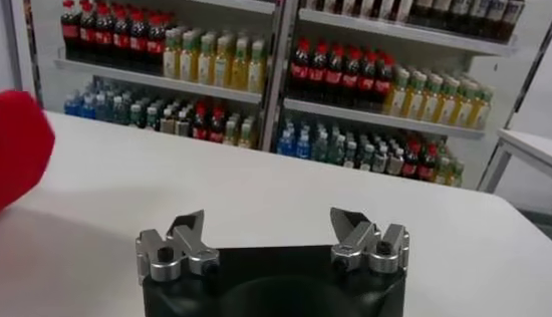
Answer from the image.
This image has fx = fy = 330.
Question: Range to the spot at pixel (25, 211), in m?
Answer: Looking through the camera, the spot at pixel (25, 211) is about 0.38 meters away.

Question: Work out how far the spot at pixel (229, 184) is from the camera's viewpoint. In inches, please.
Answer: The spot at pixel (229, 184) has a depth from the camera of 20 inches.

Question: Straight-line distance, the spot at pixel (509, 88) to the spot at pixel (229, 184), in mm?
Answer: The distance from the spot at pixel (509, 88) to the spot at pixel (229, 184) is 1406 millimeters.

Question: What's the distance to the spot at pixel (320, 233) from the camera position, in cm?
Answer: The spot at pixel (320, 233) appears at a camera distance of 44 centimeters.

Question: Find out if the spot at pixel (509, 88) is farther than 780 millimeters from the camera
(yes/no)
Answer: Yes.

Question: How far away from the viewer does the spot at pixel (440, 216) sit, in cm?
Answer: Relative to the camera, the spot at pixel (440, 216) sits at a depth of 53 centimeters.

